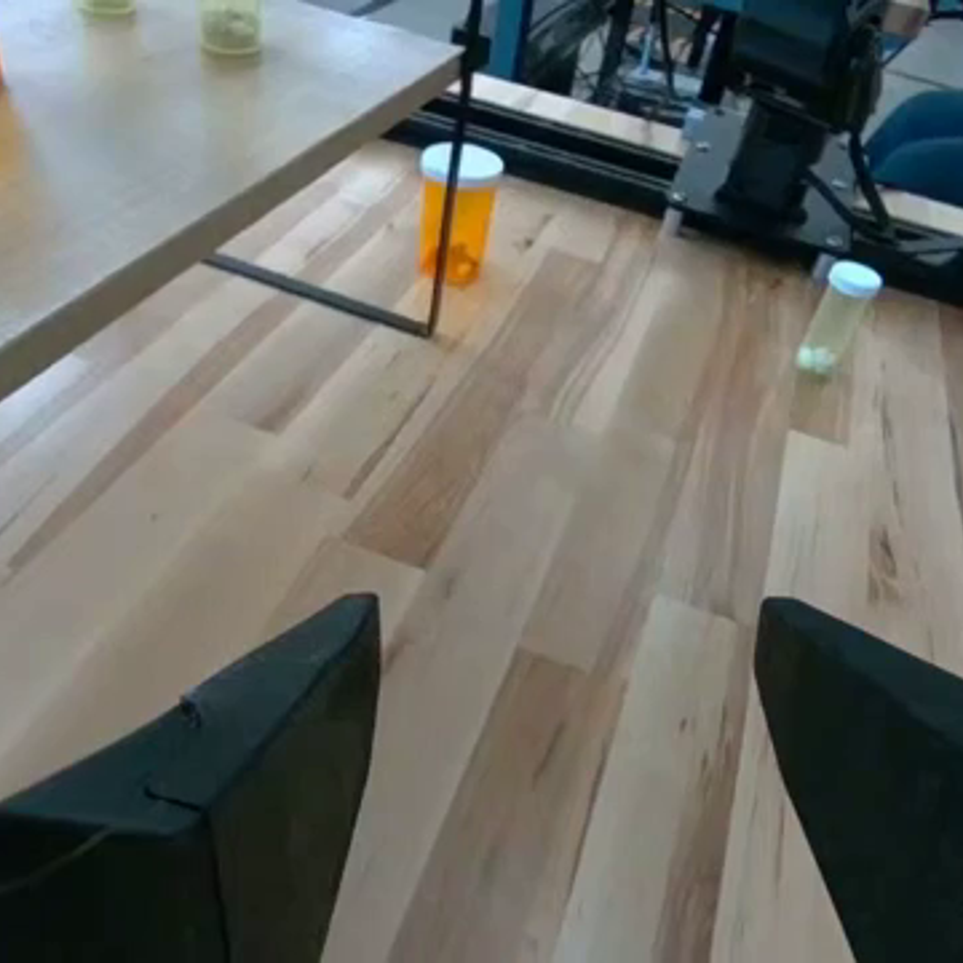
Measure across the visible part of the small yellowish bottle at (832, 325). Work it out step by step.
Actual size ≈ 6.4 cm
Endpoints: (810, 370), (863, 265)
Apparent size = √((863 − 810)² + (370 − 265)²) = 118 px
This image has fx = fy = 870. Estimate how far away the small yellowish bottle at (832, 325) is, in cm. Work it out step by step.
Depth = focal length × actual size ÷ apparent size = 870 × 6.4 ÷ 118 = 47.2 cm
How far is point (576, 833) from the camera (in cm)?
27.9
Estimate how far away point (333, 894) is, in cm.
8.6
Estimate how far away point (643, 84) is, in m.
2.641
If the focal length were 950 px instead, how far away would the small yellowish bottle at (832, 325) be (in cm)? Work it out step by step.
Depth = focal length × actual size ÷ apparent size = 950 × 6.4 ÷ 118 = 51.5 cm
